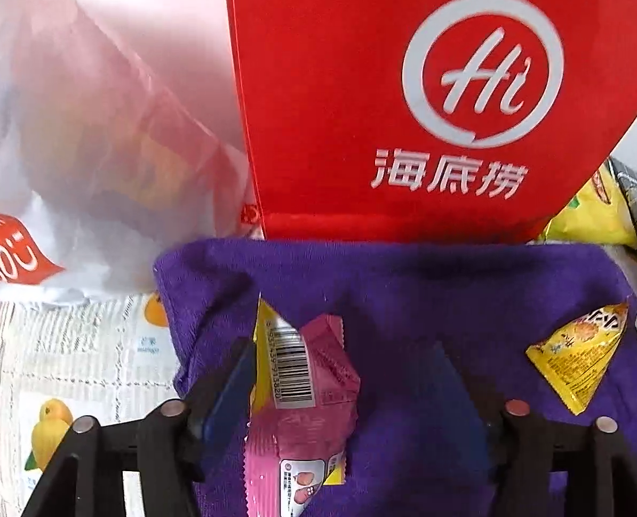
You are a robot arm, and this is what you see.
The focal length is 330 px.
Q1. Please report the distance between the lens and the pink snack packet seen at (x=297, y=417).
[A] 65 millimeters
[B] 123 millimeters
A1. B

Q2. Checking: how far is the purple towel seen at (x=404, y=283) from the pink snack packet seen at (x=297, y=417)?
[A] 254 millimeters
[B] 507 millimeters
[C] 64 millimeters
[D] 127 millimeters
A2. D

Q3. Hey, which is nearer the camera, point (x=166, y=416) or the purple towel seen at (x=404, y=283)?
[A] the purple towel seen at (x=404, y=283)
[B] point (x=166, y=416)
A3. B

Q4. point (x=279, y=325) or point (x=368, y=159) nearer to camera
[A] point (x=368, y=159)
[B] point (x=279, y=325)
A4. B

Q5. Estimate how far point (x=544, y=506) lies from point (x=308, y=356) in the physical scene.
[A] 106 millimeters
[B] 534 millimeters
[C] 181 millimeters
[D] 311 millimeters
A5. A

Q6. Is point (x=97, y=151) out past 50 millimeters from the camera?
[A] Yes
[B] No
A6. A

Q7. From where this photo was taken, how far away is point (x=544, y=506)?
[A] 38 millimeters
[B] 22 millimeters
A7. A

